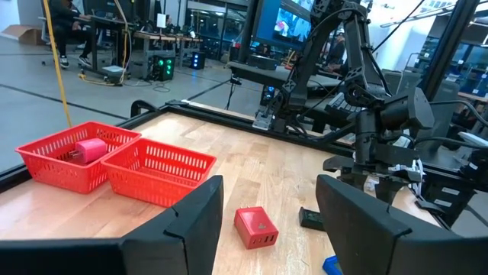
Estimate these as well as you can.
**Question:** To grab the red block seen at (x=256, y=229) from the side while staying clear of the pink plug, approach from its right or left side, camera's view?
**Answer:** Right

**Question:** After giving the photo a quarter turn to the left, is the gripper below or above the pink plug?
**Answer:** Above

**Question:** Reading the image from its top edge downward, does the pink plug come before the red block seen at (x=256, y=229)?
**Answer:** Yes

